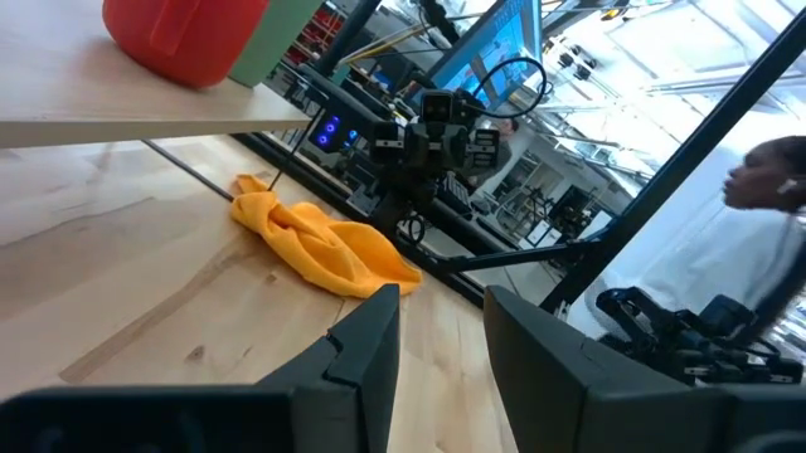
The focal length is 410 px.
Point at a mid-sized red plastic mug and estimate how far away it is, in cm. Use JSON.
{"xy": [183, 37], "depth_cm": 27.1}
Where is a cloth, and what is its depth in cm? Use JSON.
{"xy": [340, 253], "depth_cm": 57.9}
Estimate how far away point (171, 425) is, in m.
0.04
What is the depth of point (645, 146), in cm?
482.3
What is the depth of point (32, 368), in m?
0.25
